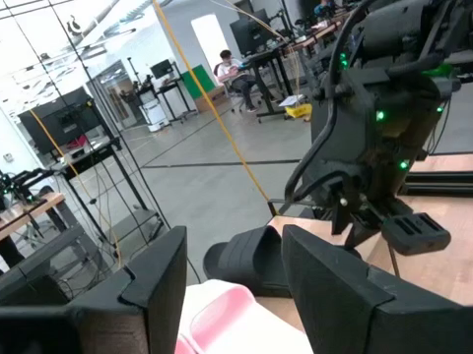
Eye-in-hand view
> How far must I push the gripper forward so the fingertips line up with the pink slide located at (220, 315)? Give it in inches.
8.3
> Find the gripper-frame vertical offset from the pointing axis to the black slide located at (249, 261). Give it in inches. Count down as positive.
+7.7
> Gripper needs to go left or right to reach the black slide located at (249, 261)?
right
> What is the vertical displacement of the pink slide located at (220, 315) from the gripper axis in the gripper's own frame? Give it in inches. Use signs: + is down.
+9.1
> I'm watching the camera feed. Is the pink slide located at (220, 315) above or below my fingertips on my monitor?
below
